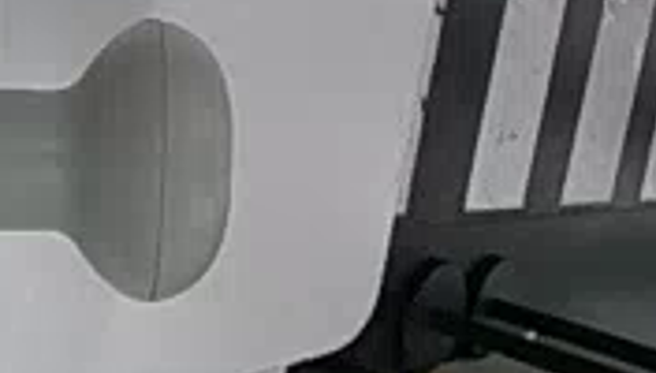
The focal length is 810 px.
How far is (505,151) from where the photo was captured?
245.3 cm

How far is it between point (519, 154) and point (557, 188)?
382mm

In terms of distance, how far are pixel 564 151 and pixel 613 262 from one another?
0.941 metres

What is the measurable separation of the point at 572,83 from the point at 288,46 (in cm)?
253.4

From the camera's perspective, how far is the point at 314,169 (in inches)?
16.26

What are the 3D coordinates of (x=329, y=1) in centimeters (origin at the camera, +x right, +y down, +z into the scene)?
(0.0, -8.9, 39.1)

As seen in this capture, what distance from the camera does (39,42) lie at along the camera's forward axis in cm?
26.5

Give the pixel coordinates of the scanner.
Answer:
(162,165)

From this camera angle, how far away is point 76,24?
0.275m

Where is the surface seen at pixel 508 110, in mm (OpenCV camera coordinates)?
(509, -224, 2420)

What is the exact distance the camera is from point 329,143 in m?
0.418

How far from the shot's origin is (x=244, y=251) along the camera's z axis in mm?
382

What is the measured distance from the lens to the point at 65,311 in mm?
302

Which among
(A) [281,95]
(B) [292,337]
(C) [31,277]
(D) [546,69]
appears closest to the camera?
(C) [31,277]

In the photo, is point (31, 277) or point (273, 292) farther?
point (273, 292)

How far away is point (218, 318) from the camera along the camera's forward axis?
1.238ft

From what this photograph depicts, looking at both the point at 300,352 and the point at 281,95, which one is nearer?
the point at 281,95

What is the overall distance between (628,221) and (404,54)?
3409 mm
